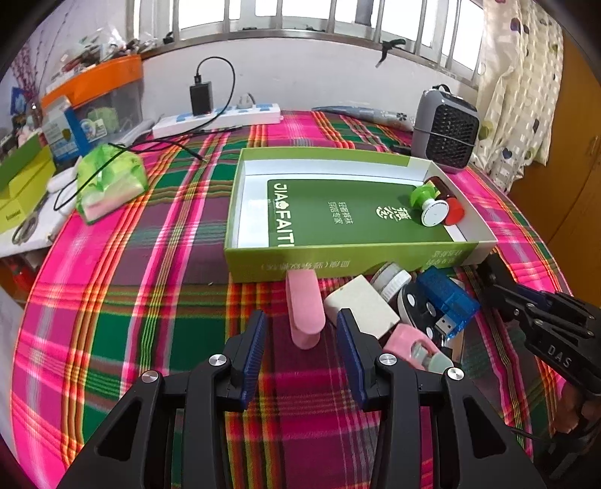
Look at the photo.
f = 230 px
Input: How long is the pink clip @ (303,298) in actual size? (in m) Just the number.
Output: 0.048
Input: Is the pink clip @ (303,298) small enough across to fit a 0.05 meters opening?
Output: Yes.
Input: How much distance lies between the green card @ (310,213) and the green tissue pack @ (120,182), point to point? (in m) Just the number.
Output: 0.212
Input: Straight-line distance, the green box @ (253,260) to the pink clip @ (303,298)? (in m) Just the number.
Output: 0.038
